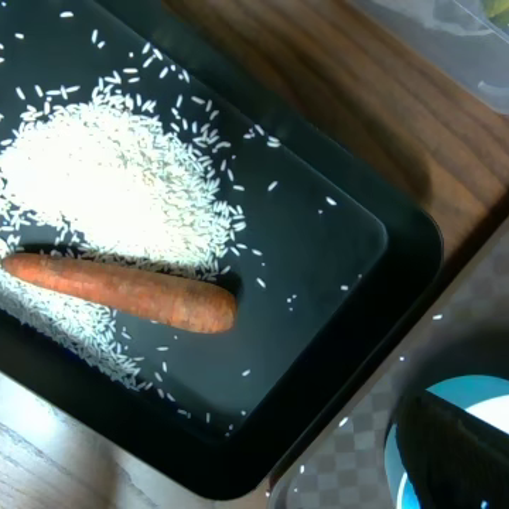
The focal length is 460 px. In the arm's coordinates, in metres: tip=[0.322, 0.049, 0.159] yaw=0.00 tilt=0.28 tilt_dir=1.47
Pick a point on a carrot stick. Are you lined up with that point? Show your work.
Carrot stick: at (188, 304)
Where the gripper would land: (177, 262)
Gap right in the picture ≈ 0.006 m
Gap up in the picture ≈ -0.018 m
Picture right, in the arm's axes = (cos(yaw), sin(yaw)) = (cos(0.00), sin(0.00)) = (1.000, 0.000)
Picture up, in the arm's axes = (-sin(yaw), cos(yaw)) = (0.000, 1.000)
Move = gap right · picture right + gap up · picture up = 0.006 · (1.000, 0.000) + (-0.018) · (0.000, 1.000) = (0.006, -0.018) m
Goal = tip + move = (0.322, 0.049) + (0.006, -0.018) = (0.328, 0.031) m
Length of the move = √(0.006² + (-0.018)²) = 0.019 m
Lined up (within 0.02 m)? 0.019 < 0.02, so yes
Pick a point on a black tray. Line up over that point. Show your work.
Black tray: at (307, 348)
Where the gripper would land: (177, 262)
Gap right in the picture ≈ 0.077 m
Gap up in the picture ≈ -0.051 m
Picture right, in the arm's axes = (cos(yaw), sin(yaw)) = (cos(0.00), sin(0.00)) = (1.000, 0.000)
Picture up, in the arm's axes = (-sin(yaw), cos(yaw)) = (0.000, 1.000)
Move = gap right · picture right + gap up · picture up = 0.077 · (1.000, 0.000) + (-0.051) · (0.000, 1.000) = (0.077, -0.051) m
Goal = tip + move = (0.322, 0.049) + (0.077, -0.051) = (0.399, -0.002) m
Length of the move = √(0.077² + (-0.051)²) = 0.092 m
Lined up before the move (within 0.02 m)? 0.092 ≥ 0.02, so no
